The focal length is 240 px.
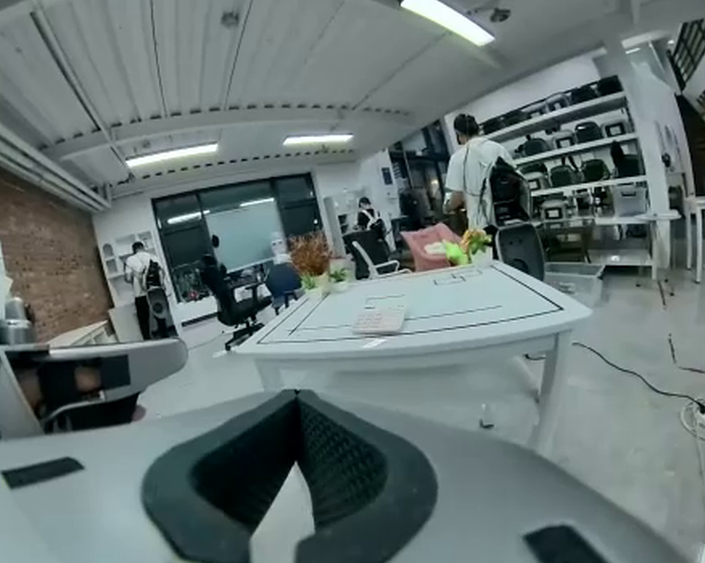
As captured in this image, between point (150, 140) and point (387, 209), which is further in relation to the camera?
point (387, 209)

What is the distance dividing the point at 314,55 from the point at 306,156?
2788 mm

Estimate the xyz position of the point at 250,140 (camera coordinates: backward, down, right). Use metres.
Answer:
(-3.327, -2.295, -1.563)

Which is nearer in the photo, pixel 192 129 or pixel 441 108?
pixel 192 129

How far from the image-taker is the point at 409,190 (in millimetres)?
5535

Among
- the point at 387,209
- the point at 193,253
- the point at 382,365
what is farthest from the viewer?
the point at 387,209

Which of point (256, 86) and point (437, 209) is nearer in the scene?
point (256, 86)

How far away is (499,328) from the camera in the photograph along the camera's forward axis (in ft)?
1.481

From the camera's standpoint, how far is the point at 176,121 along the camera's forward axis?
1994mm

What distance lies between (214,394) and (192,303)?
282.1cm

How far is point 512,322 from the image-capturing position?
45.9 cm

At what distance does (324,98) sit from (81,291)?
169.72 inches

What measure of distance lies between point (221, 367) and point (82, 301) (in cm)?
236.8

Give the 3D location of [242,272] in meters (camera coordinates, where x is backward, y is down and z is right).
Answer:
(-4.322, -0.168, -2.101)

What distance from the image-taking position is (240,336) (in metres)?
2.600

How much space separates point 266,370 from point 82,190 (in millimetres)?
3807

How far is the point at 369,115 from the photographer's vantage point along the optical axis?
3458mm

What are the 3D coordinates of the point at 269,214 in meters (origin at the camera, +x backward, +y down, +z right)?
(-4.506, -1.340, -1.612)

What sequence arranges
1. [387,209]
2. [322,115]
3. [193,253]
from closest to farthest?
1. [322,115]
2. [193,253]
3. [387,209]

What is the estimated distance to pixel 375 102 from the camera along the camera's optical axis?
10.514 feet

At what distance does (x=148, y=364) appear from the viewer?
110 millimetres

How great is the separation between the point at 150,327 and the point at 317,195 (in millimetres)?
3867

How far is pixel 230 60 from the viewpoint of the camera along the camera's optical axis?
5.106 ft
